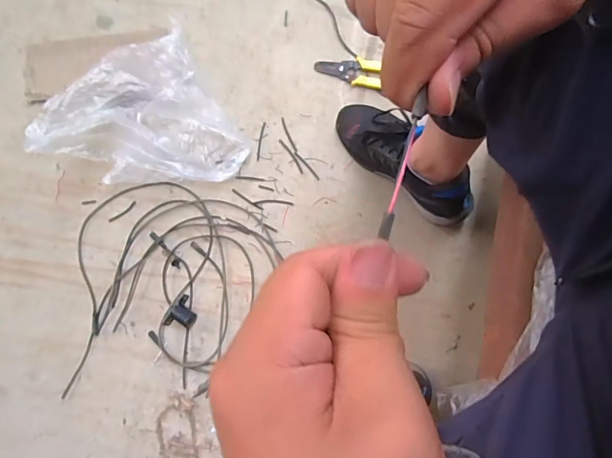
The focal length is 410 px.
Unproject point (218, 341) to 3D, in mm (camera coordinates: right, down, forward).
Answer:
(-150, 193, 710)

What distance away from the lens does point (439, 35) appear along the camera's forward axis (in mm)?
127

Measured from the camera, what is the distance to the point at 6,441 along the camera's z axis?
68.7cm

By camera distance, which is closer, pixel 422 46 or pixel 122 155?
pixel 422 46

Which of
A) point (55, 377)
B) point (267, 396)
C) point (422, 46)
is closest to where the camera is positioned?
point (267, 396)

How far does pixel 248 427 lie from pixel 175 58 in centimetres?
74.2

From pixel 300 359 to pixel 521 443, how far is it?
269 mm

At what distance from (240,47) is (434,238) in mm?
523

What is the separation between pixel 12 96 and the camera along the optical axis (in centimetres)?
80.2

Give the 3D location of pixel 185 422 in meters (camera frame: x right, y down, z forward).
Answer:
(-0.202, 0.325, 0.692)

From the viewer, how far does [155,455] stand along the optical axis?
685 mm

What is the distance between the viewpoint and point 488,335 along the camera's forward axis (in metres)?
0.553

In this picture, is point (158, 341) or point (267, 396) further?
point (158, 341)

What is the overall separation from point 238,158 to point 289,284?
0.638 m

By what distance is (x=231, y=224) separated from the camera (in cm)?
74.5

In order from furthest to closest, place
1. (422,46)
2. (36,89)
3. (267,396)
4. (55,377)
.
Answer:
1. (36,89)
2. (55,377)
3. (422,46)
4. (267,396)

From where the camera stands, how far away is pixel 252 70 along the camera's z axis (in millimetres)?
805

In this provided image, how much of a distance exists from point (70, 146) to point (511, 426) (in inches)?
27.86

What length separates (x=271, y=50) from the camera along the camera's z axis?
808 mm

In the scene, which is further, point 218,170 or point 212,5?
point 212,5

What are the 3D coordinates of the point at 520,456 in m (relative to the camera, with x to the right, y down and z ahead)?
(0.152, 0.162, 0.293)

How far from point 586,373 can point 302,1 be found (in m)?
0.799

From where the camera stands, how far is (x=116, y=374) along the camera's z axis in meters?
0.709
